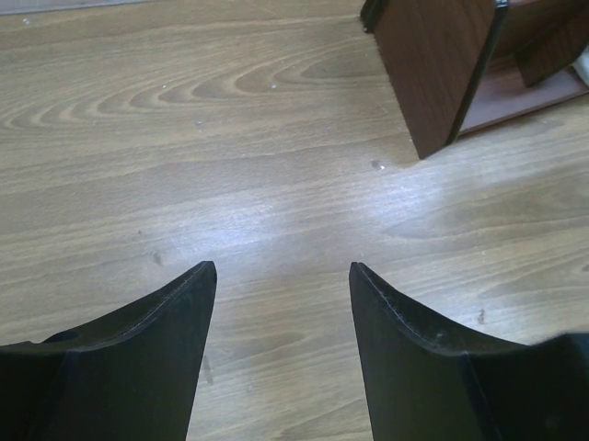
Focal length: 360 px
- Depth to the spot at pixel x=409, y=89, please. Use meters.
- 0.282 m.
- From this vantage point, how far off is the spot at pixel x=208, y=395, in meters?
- 0.275 m.
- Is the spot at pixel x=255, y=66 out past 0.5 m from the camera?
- No.
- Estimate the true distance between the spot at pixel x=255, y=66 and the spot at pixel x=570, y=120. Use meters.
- 0.284 m.
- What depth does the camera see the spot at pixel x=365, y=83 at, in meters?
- 0.309 m.
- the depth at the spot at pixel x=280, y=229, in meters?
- 0.292 m.
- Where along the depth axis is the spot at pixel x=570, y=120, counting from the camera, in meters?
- 0.320 m.
